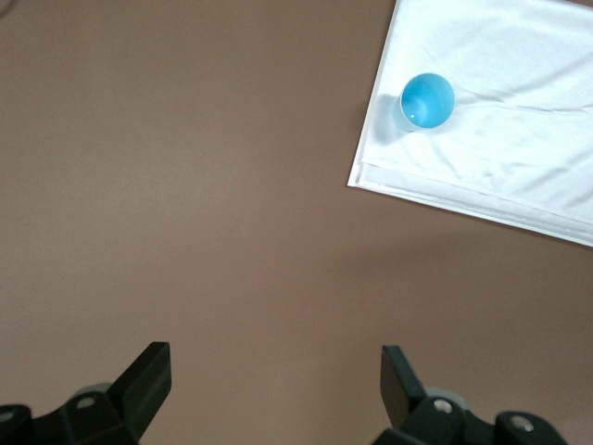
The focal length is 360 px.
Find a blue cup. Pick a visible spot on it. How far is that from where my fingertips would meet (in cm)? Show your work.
Where the fingertips would meet: at (276, 362), depth ≈ 16.4 cm
Blue cup: at (424, 106), depth ≈ 51.5 cm
Ahead = object depth - fingertip depth = 51.5 - 16.4 = 35.1 cm
Right of the fingertips ≈ 19.1 cm
Down from the fingertips ≈ -23.6 cm
Straight-line distance = √(ahead² + right² + down²) = √(35.1² + 19.1² + (-23.6)²) = 46.4 cm
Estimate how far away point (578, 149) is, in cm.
57.5
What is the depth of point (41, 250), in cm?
60.0
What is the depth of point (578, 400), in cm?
62.0
